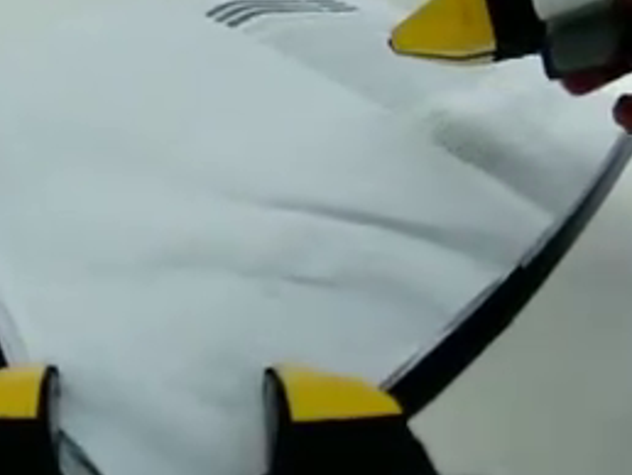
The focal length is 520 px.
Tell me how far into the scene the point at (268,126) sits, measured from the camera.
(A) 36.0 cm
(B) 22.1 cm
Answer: (B) 22.1 cm
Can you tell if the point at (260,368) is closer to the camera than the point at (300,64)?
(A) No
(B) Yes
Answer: (B) Yes
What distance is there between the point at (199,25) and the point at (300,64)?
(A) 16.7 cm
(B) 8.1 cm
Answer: (B) 8.1 cm
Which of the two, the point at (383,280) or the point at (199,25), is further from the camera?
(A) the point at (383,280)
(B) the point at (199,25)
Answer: (B) the point at (199,25)
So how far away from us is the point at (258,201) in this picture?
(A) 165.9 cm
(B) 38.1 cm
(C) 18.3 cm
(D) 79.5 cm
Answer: (C) 18.3 cm
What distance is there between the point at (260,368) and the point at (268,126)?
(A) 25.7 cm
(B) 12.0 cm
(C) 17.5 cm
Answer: (B) 12.0 cm
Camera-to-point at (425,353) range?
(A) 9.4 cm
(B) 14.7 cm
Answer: (B) 14.7 cm
